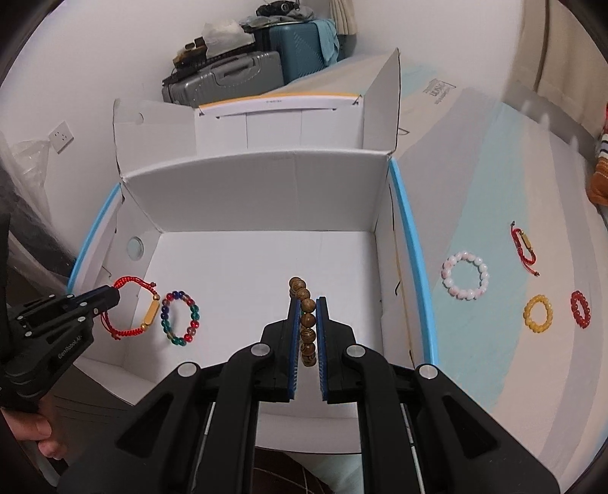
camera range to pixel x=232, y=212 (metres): 0.28
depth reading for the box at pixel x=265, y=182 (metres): 0.24
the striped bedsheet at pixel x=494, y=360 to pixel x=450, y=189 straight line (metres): 0.29
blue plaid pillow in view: 0
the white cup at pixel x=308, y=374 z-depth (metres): no white cup visible
